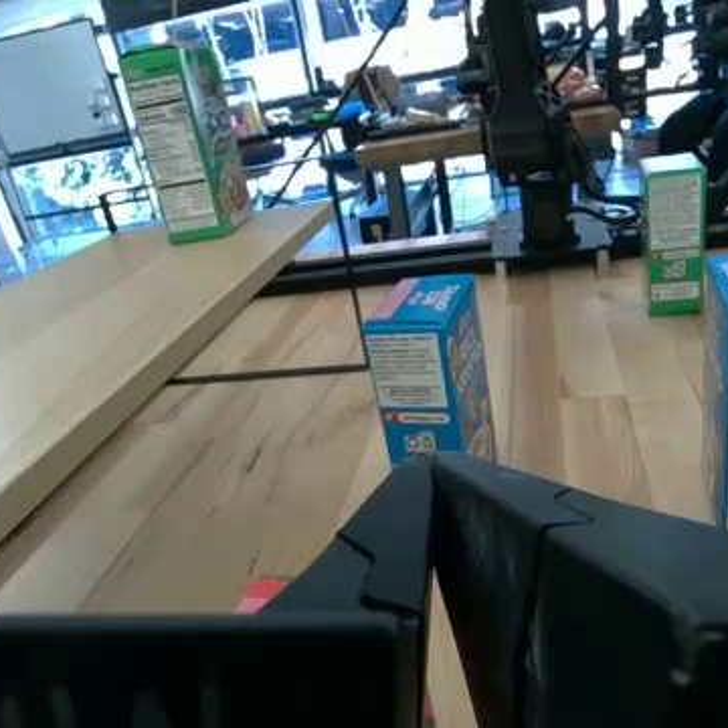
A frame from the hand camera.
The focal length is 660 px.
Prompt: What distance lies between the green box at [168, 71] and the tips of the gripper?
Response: about 38.9 cm

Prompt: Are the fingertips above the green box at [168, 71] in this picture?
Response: no

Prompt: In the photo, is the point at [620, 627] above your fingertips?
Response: no

